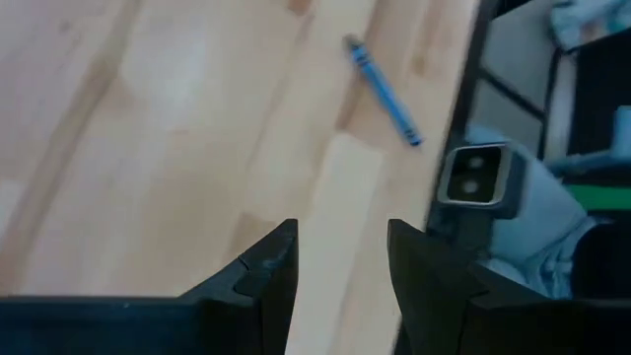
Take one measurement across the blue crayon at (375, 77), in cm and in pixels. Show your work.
True span ≈ 9.2 cm
Opposite edges: (348, 35), (418, 144)
Span in the image = √((418 − 348)² + (144 − 35)²) = 130 px
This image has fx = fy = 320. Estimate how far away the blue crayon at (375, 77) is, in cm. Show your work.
Depth = focal length × true span ÷ span in the image = 320 × 9.2 ÷ 130 = 22.6 cm
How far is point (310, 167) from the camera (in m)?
0.200
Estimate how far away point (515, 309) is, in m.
0.047
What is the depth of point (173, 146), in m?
0.165
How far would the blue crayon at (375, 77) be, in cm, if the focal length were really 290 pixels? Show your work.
Depth = focal length × true span ÷ span in the image = 290 × 9.2 ÷ 130 = 20.5 cm
